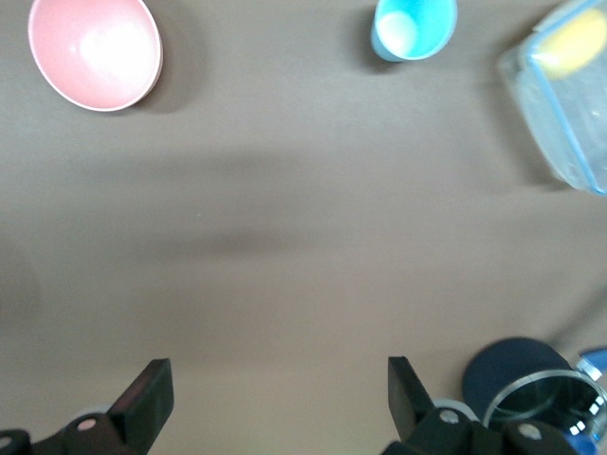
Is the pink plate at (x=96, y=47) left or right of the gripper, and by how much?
Left by 23.3 cm
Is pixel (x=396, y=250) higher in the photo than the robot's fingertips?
Yes
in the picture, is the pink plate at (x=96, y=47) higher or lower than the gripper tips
Higher
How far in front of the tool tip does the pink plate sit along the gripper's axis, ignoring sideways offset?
29.6 cm
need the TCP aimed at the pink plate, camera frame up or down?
Up
